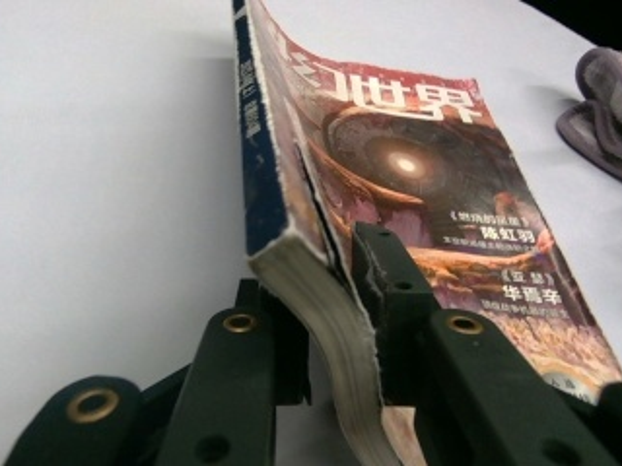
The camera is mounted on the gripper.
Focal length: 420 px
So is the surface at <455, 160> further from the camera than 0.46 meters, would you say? no
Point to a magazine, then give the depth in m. <416, 183>, 0.215 meters
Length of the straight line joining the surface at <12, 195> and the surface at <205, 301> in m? 0.087 meters
